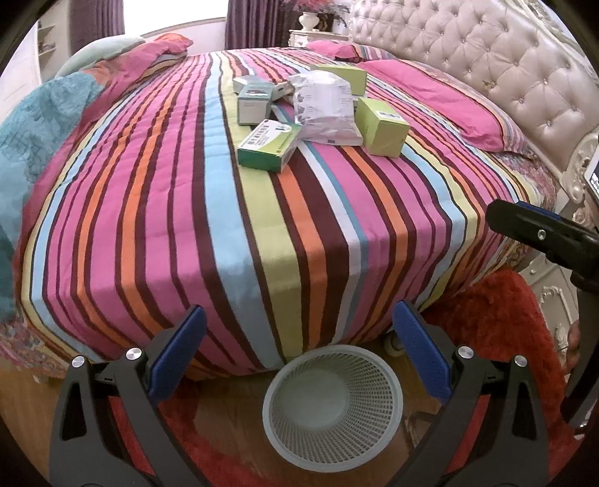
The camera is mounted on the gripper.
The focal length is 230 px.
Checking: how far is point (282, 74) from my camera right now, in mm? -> 517mm
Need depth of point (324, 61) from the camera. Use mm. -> 771mm
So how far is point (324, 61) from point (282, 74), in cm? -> 43.9cm
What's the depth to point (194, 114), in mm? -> 323mm
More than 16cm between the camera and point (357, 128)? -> yes
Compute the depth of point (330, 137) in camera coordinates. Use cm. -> 27.7cm
